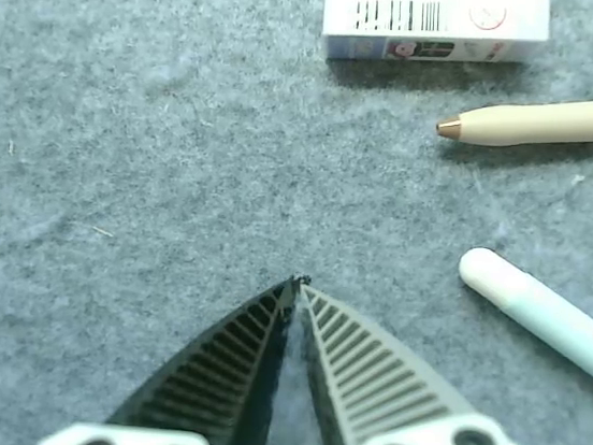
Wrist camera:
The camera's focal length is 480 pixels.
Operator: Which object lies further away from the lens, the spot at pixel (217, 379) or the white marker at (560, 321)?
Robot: the white marker at (560, 321)
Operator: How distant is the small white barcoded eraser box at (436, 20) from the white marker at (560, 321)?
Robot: 84 mm
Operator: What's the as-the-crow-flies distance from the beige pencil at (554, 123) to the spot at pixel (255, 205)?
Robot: 85 mm
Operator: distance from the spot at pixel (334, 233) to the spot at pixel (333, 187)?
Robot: 13 mm
